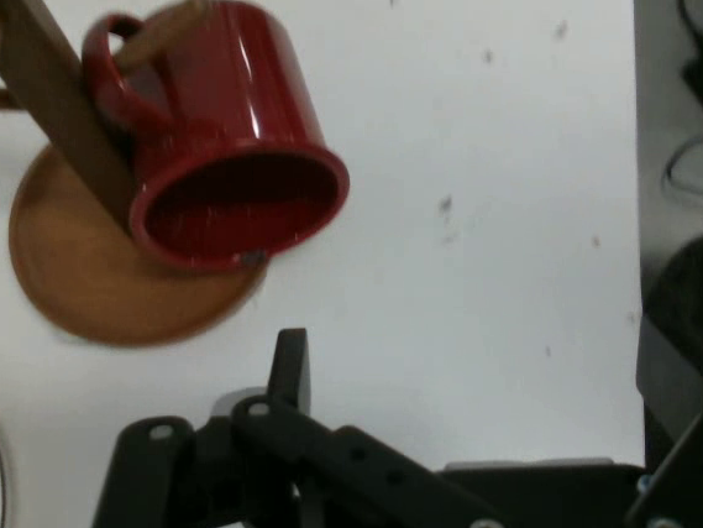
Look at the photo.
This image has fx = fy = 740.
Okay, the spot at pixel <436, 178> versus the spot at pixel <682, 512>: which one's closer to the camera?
spot at pixel <682, 512>
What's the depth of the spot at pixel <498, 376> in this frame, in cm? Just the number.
40.3
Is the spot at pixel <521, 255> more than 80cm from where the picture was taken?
no
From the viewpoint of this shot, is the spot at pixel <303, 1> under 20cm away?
no
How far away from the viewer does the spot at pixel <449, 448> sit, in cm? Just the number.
39.0
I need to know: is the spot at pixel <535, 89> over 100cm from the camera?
no
